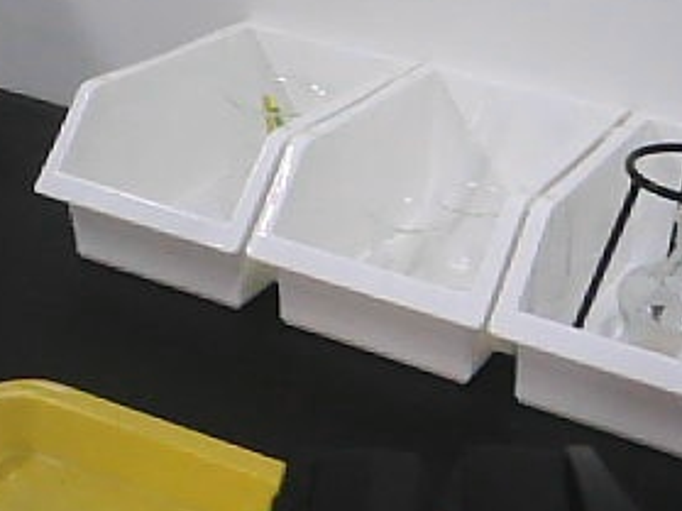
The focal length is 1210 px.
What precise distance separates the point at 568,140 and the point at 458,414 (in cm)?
24.3

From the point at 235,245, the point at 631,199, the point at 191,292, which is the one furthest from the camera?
the point at 191,292

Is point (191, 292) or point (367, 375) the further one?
point (191, 292)

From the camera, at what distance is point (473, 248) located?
840 millimetres

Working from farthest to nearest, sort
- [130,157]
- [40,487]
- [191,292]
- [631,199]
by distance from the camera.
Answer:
[130,157]
[191,292]
[631,199]
[40,487]

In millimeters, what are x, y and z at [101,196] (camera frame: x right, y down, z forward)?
(-148, -36, 764)

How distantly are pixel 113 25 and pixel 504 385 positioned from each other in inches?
19.46

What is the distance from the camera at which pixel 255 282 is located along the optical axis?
76.9 cm

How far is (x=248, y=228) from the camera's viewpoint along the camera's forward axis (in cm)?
72.0

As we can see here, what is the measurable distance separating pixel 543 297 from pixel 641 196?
0.257 ft

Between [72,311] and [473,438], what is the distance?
0.873 feet

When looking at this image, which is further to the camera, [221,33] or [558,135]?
[221,33]

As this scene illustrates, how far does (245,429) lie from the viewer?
0.655 m

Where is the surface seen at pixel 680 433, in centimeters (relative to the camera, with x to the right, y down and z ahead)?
(18.0, 9.5, 63.2)

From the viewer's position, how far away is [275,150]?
0.726 metres

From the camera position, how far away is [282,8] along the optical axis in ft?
3.005

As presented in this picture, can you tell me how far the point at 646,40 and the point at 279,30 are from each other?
0.286 m

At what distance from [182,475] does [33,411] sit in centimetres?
9.0

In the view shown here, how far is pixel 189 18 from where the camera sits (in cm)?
96.4

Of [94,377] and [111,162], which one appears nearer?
[94,377]

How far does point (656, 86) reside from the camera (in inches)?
31.06

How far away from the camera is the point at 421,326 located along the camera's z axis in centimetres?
68.8

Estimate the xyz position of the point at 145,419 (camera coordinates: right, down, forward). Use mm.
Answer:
(-95, 80, 605)
